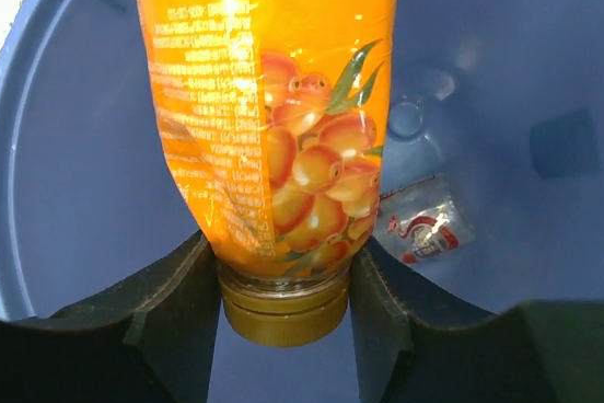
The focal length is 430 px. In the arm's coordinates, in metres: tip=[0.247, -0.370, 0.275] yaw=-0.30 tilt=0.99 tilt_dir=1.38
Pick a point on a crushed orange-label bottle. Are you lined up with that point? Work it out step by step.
Crushed orange-label bottle: pixel (266, 3)
Where the gripper would land if lowered straight down: (286, 230)
Gap right in the picture ≈ 0.013 m (measured parallel to the ground, though from here the point appears left of the landing spot)
Gap up in the picture ≈ 0.043 m
Picture right, in the arm's axes = (cos(yaw), sin(yaw)) = (cos(-0.30), sin(-0.30)) = (0.955, -0.296)
Picture up, in the arm's axes = (-sin(yaw), cos(yaw)) = (0.296, 0.955)
Move = gap right × picture right + gap up × picture up = 0.013 × (0.955, -0.296) + 0.043 × (0.296, 0.955) = (0.025, 0.037) m
Target = tip + move = (0.247, -0.370) + (0.025, 0.037) = (0.272, -0.333) m
Length of the move = √(0.025² + 0.037²) = 0.045 m
Lined up (within 0.02 m)? 0.045 ≥ 0.02, so no
